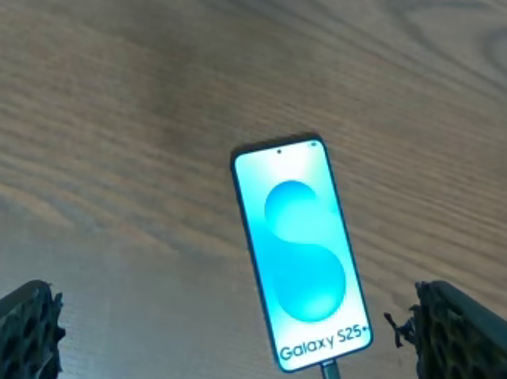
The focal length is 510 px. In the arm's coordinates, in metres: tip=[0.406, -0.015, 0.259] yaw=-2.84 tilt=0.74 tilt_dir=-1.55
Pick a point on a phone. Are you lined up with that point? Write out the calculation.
Phone: at (282, 171)
Spot straight below the gripper: (131, 274)
Gap right in the image ≈ 0.104 m
Gap up in the image ≈ 0.075 m
Image right, in the arm's axes = (cos(yaw), sin(yaw)) = (cos(-2.84), sin(-2.84)) = (-0.955, -0.297)
Image up, in the arm's axes = (-sin(yaw), cos(yaw)) = (0.297, -0.955)
Move = gap right × image right + gap up × image up = 0.104 × (-0.955, -0.297) + 0.075 × (0.297, -0.955) = (-0.077, -0.103) m
Target = tip + move = (0.406, -0.015) + (-0.077, -0.103) = (0.329, -0.118) m
Distance to move = √((-0.077)² + (-0.103)²) = 0.129 m
Lined up (within 0.02 m)? 0.129 ≥ 0.02, so no
